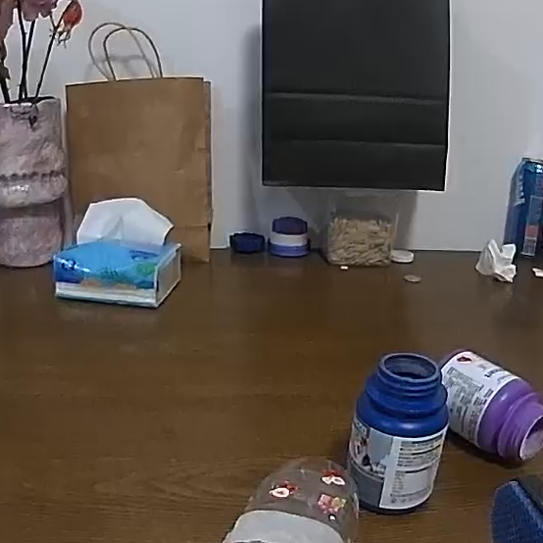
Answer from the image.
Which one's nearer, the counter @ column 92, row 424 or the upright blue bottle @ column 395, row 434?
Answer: The upright blue bottle is closest.
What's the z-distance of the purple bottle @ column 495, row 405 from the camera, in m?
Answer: 0.413 m.
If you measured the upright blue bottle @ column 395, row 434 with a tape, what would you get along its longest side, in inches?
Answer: It's 4.2 in long.
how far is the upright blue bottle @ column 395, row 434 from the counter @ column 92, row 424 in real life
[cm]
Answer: Roughly 24.8 cm in a straight line.
